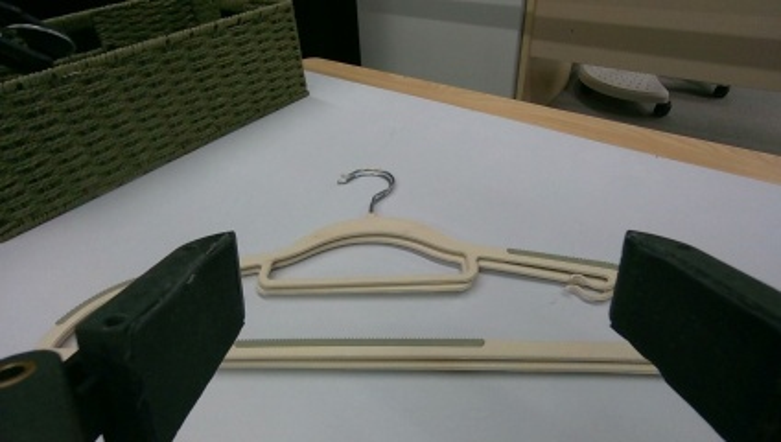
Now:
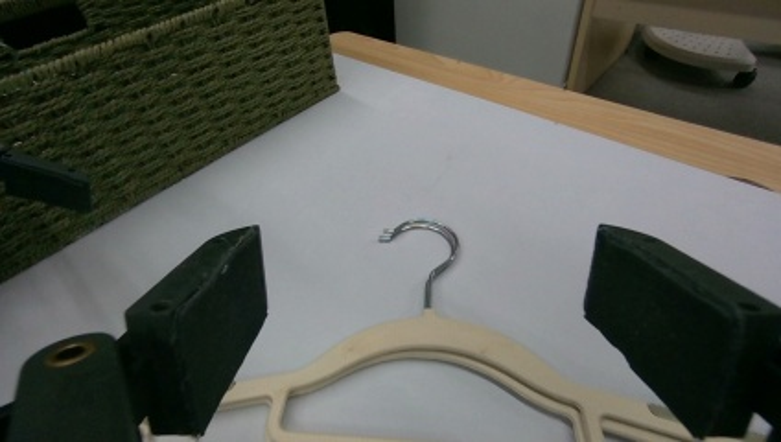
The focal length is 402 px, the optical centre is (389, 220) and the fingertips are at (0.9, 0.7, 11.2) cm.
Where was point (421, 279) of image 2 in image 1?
[367, 202]
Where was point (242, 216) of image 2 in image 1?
[233, 174]
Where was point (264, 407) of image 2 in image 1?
[255, 274]
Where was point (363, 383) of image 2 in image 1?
[325, 257]
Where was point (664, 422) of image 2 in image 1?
[515, 256]
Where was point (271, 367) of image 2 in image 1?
[259, 254]
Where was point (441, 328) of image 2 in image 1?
[378, 222]
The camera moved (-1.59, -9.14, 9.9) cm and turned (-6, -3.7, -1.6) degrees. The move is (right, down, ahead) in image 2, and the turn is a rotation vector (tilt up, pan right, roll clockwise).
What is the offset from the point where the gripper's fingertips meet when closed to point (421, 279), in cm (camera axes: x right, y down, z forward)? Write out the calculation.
Match in image 1: (367, 202)
Lens distortion: small
With the camera's turn undone = (367, 202) rotated by (6, 3.7, 1.6) degrees = (394, 159)
Parallax in y = 159 - 279 = -120 px
Pixels from centre = 159 - 220 = -61 px
Depth = (focal length · move down - pixels from centre · move ahead) / parallax = (402 · (-9.14) - (-61) · 9.9) / (-120) = (-3674.28 - (-603.9)) / (-120) = -3070.38 / (-120) = 25.6 cm
Right of the camera = (x - centre x) · depth / focal length = (421 - 389) · 25.6 / 402 = 2.0 cm
Down from the camera = (y - centre y) · depth / focal length = (279 - 220) · 25.6 / 402 = 3.8 cm
From the fingertips = (right, down, depth) - fingertips = (2.0, 3.8, 25.6) - (0.9, 0.7, 11.2) = (1.1, 3.1, 14.4) cm
If I closed now, would that point be between the fingertips? no
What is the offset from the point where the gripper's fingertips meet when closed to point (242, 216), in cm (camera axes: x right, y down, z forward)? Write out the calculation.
Match in image 1: (233, 174)
Lens distortion: small
With the camera's turn undone = (233, 174) rotated by (6, 3.7, 1.6) degrees = (262, 128)
Parallax in y = 128 - 216 = -88 px
Pixels from centre = 128 - 220 = -92 px
Depth = (focal length · move down - pixels from centre · move ahead) / parallax = (402 · (-9.14) - (-92) · 9.9) / (-88) = (-3674.28 - (-910.8)) / (-88) = -2763.48 / (-88) = 31.4 cm
Right of the camera = (x - centre x) · depth / focal length = (242 - 389) · 31.4 / 402 = -11.5 cm
Down from the camera = (y - centre y) · depth / focal length = (216 - 220) · 31.4 / 402 = -0.3 cm
From the fingertips = (right, down, depth) - fingertips = (-11.5, -0.3, 31.4) - (0.9, 0.7, 11.2) = (-12.4, -1.0, 20.2) cm
If I closed now, would that point be between the fingertips? no
